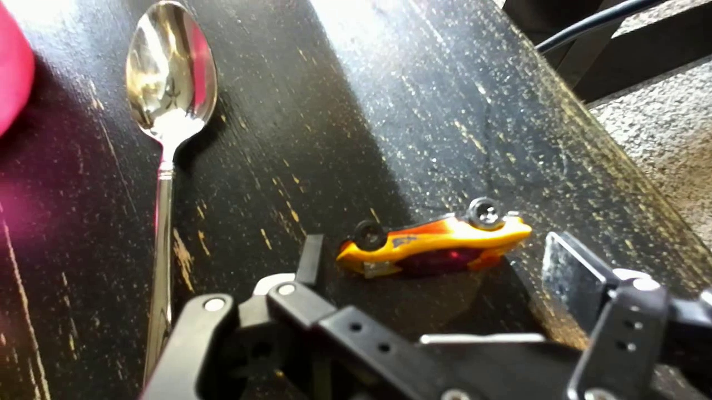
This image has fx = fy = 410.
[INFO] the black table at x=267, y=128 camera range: 20 cm
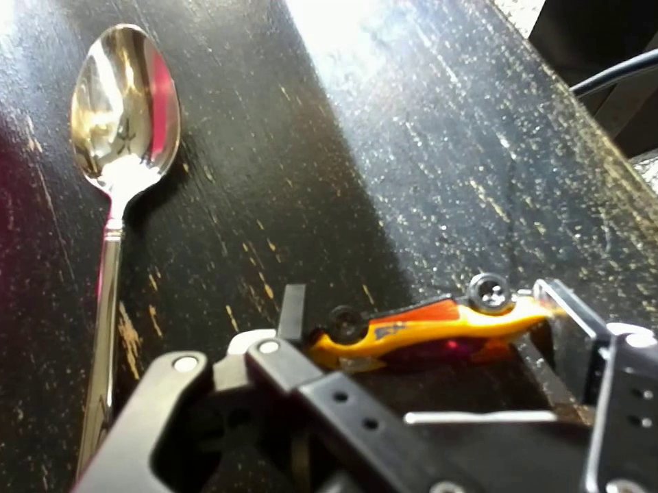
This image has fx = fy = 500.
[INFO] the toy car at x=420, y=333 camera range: 15 cm
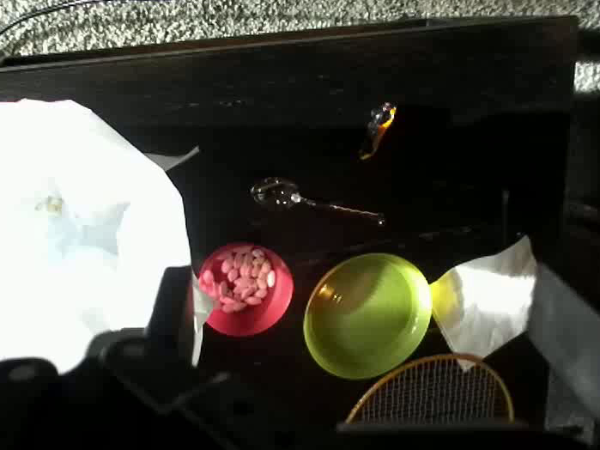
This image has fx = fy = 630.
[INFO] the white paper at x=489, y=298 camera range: 93 cm
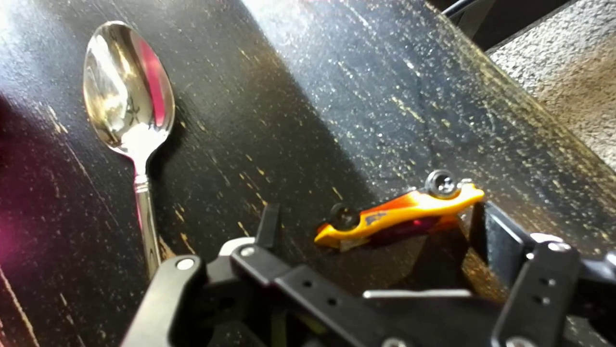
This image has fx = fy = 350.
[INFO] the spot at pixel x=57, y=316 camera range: 15 cm
